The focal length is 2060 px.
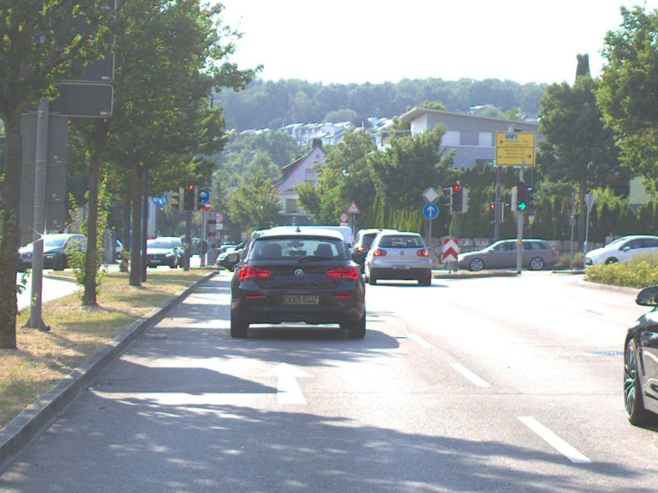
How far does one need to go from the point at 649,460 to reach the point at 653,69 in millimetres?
38280

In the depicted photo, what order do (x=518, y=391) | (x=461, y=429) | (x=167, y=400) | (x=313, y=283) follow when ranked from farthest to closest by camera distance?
(x=313, y=283) → (x=518, y=391) → (x=167, y=400) → (x=461, y=429)

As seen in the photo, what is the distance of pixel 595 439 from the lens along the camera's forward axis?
14687 mm

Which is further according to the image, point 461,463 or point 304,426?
point 304,426

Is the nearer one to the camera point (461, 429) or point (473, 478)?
point (473, 478)

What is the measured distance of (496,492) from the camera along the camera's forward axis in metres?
11.6

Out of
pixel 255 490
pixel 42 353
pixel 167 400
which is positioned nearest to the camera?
pixel 255 490

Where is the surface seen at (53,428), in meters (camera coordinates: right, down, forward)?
(-1.89, 1.25, 14.21)

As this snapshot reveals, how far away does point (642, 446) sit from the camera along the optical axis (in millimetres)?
14086

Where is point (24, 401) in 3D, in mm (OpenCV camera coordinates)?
(-2270, 1150, 15413)

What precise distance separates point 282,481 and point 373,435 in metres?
2.79

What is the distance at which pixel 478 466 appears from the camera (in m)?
12.8

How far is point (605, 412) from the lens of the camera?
54.7 feet

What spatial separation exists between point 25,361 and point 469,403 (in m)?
4.66

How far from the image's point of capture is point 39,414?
47.9 ft

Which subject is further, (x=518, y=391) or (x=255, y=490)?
(x=518, y=391)

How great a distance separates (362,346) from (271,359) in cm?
292

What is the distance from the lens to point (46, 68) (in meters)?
21.1

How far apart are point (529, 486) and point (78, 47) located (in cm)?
1074

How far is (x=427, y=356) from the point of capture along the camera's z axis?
2344 centimetres

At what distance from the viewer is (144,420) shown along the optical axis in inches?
615

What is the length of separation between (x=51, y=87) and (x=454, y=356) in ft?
18.3

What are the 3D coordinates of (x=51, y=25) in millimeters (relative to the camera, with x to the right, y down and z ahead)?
(-2801, -2219, 20869)
